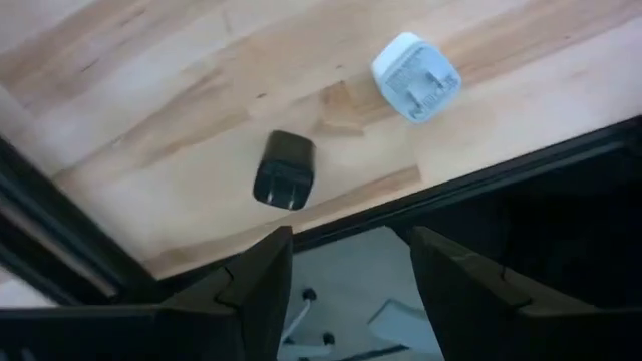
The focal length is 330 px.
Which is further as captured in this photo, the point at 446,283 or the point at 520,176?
the point at 520,176

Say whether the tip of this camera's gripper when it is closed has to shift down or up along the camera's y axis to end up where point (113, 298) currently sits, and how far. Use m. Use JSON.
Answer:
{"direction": "down", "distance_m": 0.073}

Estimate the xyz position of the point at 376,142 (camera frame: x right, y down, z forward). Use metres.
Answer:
(0.035, -0.027, 0.213)

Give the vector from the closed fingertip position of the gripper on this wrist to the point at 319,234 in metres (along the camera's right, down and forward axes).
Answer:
(-0.013, 0.021, 0.145)

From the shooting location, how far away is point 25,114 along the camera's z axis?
19.9cm

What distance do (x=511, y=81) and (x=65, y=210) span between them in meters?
0.309

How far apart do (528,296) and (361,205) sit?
18.1 cm

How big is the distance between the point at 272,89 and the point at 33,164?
0.569 ft

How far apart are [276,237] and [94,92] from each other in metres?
0.171

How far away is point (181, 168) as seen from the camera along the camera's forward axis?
0.728ft

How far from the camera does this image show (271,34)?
0.576ft

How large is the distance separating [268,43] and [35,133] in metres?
0.163

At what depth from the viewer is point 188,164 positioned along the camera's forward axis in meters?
0.220

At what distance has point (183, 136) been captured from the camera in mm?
209

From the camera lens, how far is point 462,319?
0.243ft

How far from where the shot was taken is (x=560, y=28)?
0.578 feet

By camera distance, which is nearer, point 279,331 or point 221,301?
point 221,301

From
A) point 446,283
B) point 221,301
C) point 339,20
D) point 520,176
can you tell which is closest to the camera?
point 221,301

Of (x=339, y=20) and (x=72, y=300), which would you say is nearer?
(x=339, y=20)

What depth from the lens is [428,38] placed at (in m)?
0.178

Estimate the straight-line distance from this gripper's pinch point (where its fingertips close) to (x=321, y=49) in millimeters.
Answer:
118

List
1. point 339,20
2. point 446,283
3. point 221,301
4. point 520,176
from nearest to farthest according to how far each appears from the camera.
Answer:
point 221,301 → point 446,283 → point 339,20 → point 520,176

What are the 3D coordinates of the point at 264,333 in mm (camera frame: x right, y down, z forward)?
(-13, 33, 72)

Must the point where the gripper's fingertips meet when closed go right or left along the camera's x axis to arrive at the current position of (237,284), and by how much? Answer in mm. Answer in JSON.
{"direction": "left", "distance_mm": 28}

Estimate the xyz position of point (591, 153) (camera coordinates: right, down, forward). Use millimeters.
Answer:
(181, -20, 218)

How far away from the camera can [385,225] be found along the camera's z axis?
25.3 centimetres

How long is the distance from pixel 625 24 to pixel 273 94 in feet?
0.650
